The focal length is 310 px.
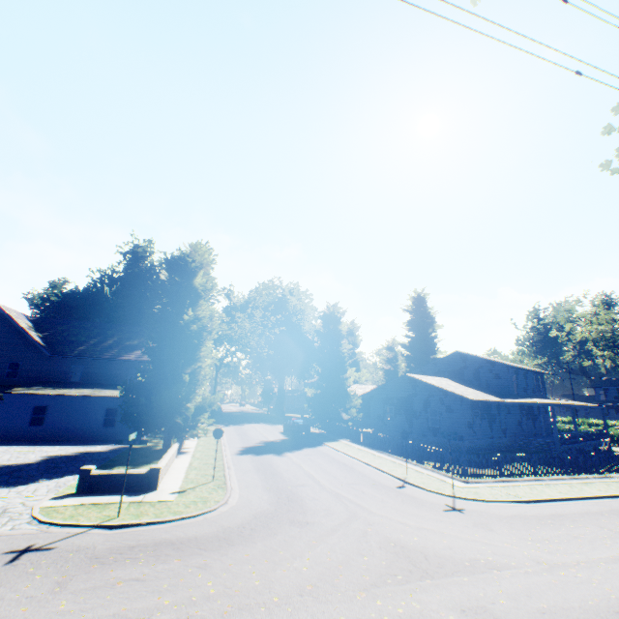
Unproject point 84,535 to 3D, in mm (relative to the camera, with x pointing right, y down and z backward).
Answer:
(-6318, 6345, -8695)

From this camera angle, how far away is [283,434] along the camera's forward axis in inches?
1321

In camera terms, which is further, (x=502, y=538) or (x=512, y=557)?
(x=502, y=538)

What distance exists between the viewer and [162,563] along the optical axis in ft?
24.4

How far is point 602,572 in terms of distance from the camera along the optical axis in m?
7.90

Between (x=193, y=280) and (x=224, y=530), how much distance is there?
1927 cm

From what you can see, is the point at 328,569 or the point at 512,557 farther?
the point at 512,557

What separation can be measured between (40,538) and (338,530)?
27.4 feet

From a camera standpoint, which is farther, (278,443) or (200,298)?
(278,443)

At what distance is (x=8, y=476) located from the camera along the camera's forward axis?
46.2 ft

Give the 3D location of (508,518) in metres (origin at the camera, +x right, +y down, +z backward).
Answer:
(7.27, 7.66, -11.32)

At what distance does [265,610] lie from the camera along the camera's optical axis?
596cm

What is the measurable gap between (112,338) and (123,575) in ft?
105

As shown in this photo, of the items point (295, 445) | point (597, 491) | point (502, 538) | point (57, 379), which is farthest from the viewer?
point (57, 379)

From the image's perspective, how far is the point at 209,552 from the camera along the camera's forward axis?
26.3 feet

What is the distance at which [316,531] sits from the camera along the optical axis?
31.4 ft

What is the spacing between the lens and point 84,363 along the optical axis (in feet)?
98.9

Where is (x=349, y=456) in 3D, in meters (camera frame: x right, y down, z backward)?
(2.92, 10.65, -22.50)

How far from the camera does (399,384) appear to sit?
1245 inches

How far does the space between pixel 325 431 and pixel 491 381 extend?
771 inches

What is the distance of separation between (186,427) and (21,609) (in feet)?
54.6

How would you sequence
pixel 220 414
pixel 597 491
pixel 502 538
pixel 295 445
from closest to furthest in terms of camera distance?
pixel 502 538 → pixel 597 491 → pixel 295 445 → pixel 220 414

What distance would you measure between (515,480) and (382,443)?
9888mm
